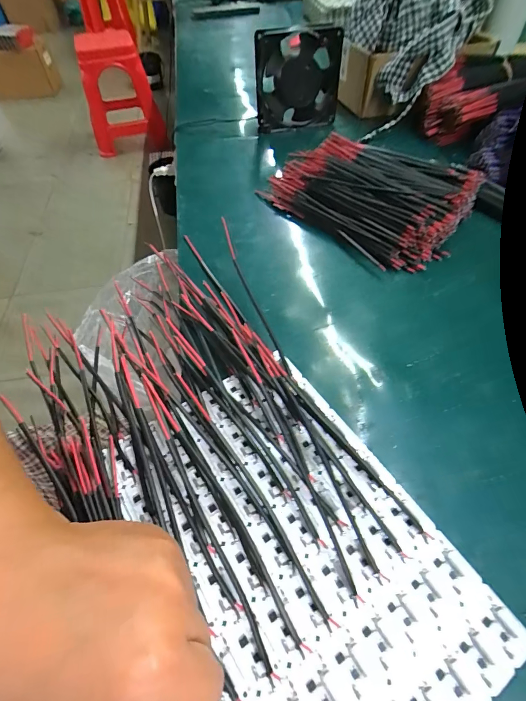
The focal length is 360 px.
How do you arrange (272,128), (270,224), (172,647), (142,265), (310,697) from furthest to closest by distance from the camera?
(272,128) > (142,265) > (270,224) > (310,697) > (172,647)

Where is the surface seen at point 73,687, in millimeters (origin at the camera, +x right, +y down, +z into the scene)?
(-68, 121, 128)

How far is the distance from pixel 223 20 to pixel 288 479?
4.091ft

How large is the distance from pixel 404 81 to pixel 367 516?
0.609 m

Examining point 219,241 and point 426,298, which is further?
point 219,241

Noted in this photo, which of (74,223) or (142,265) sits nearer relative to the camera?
(142,265)

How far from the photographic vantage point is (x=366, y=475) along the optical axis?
0.827 ft

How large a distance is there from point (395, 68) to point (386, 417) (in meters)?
0.526

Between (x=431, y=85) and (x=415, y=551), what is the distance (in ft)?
1.897

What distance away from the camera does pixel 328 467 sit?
0.256 m

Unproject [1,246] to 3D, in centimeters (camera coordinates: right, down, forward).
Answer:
(-112.5, -44.7, 153.1)

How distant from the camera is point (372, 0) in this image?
516 millimetres

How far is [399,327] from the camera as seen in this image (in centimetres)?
33.0

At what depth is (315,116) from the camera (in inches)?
21.89

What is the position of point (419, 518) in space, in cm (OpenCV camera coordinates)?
(10.3, 11.0, 23.4)

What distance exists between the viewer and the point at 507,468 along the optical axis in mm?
251

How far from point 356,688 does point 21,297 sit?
146.3 centimetres

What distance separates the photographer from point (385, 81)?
51.8 centimetres

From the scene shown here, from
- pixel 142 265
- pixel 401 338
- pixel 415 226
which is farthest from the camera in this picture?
pixel 142 265

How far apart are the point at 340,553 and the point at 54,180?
2076mm

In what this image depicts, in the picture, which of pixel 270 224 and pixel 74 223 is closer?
pixel 270 224

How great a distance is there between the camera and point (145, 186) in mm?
1789

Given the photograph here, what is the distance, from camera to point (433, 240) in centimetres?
37.7
